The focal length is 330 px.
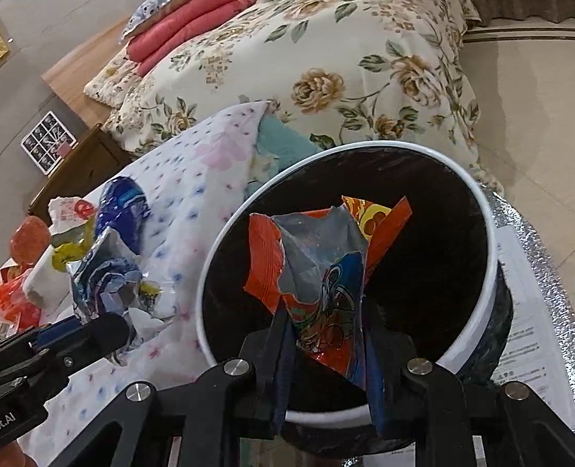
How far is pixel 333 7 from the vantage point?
0.65 meters

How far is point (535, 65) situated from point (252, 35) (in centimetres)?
106.0

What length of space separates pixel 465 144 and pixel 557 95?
0.55 m

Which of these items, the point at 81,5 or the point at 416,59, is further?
the point at 81,5

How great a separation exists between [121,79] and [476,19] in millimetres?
1794

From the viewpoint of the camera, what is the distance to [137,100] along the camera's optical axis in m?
1.21

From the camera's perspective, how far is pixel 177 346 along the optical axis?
191mm

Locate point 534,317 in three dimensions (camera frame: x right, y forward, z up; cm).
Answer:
(28.5, 29.3, -10.4)

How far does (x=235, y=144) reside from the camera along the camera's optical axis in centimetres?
34.8

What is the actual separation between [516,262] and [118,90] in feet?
5.77

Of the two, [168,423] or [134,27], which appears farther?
[134,27]

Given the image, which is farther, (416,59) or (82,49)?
(82,49)

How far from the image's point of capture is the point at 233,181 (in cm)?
31.2

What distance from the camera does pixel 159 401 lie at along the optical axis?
70mm

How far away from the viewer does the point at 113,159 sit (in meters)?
1.39

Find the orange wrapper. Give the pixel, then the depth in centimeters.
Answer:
(316, 276), 10.0 centimeters

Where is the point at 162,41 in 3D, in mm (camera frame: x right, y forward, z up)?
(-569, 1178, 824)

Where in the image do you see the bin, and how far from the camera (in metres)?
[489, 228], 0.146 metres

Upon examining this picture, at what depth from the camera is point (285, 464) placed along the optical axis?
366 millimetres
